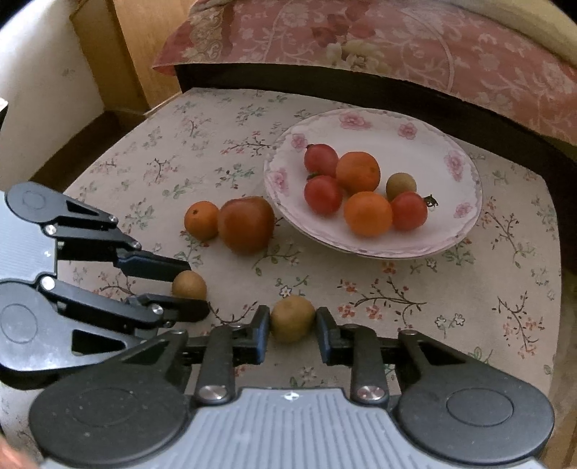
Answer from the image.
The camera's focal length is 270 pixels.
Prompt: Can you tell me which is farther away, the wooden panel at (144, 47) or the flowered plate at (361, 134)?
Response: the wooden panel

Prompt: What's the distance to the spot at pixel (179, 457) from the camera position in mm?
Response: 34 mm

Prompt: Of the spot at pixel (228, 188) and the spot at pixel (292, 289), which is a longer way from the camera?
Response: the spot at pixel (228, 188)

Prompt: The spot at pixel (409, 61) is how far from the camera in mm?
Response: 225 mm

